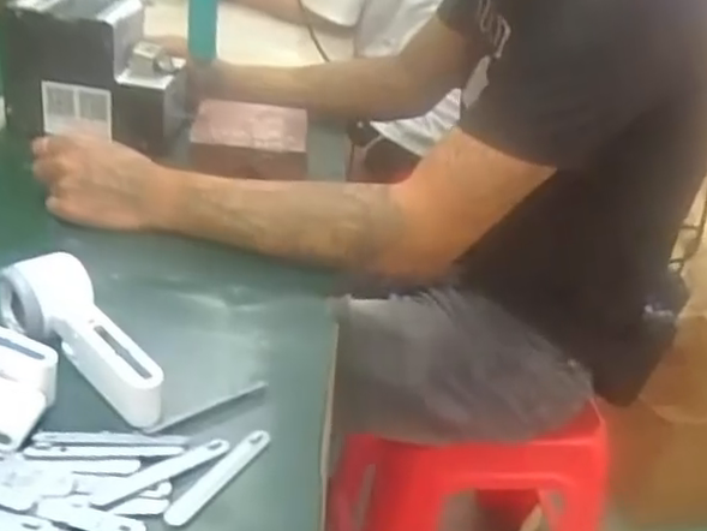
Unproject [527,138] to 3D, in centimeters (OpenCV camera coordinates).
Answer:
(14.7, -10.7, 67.4)

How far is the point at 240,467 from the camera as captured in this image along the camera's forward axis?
49.5 cm

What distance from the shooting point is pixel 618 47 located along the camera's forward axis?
710mm

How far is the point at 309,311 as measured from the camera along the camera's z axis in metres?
0.66

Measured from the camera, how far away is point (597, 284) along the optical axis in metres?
0.83

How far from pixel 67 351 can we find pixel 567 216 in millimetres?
459

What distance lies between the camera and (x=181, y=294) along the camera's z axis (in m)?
0.66

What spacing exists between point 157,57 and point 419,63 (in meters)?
0.37

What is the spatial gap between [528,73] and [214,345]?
36.0cm

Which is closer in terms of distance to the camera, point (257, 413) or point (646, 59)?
point (257, 413)

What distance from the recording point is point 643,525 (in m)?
1.51

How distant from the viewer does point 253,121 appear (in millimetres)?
935

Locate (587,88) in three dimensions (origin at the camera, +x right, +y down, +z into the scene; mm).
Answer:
(205, -155, 697)

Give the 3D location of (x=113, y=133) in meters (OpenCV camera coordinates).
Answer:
(-0.276, -0.151, 0.903)

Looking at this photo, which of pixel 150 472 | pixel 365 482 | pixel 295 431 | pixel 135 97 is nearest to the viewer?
pixel 150 472

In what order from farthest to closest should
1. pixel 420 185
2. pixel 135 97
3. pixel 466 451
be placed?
1. pixel 466 451
2. pixel 135 97
3. pixel 420 185

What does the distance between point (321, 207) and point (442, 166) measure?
0.12 m

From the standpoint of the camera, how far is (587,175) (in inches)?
28.12

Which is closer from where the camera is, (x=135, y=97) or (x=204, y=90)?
(x=135, y=97)

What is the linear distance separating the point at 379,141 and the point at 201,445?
3.670 ft

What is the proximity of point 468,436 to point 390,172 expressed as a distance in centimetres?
78.7

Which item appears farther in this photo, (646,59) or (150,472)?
(646,59)

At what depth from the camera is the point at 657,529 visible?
4.957 feet
